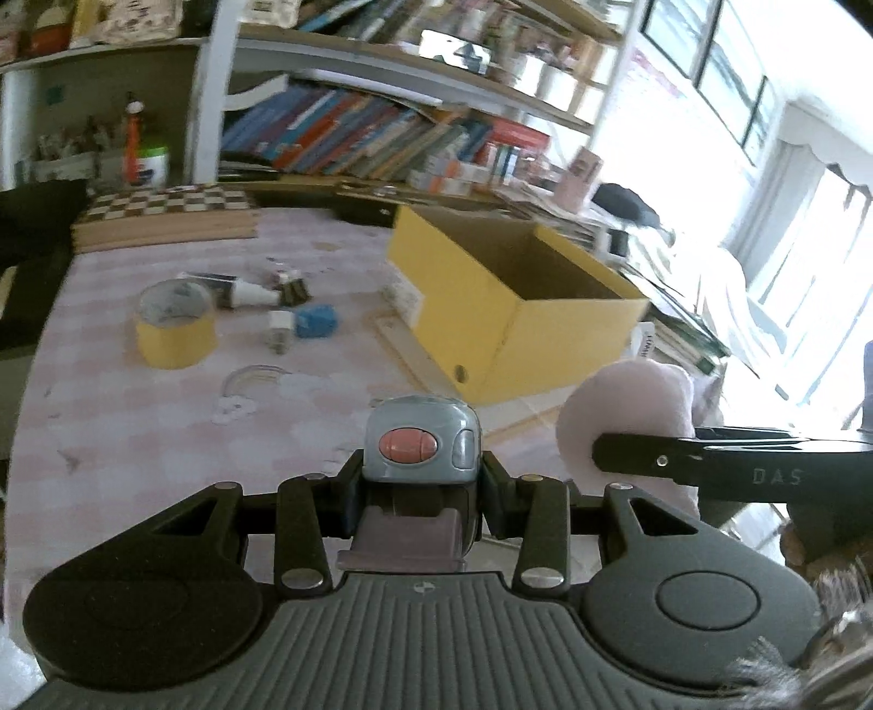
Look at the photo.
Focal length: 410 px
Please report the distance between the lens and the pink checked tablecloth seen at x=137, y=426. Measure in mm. About 254mm.
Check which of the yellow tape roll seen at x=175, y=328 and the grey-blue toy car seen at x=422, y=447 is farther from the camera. The yellow tape roll.
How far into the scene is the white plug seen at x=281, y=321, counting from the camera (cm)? About 36.1cm.
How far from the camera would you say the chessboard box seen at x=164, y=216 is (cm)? About 45.0cm.
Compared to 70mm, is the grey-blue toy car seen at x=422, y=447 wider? No.
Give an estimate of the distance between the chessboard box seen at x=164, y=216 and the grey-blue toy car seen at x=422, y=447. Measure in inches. About 21.1in.
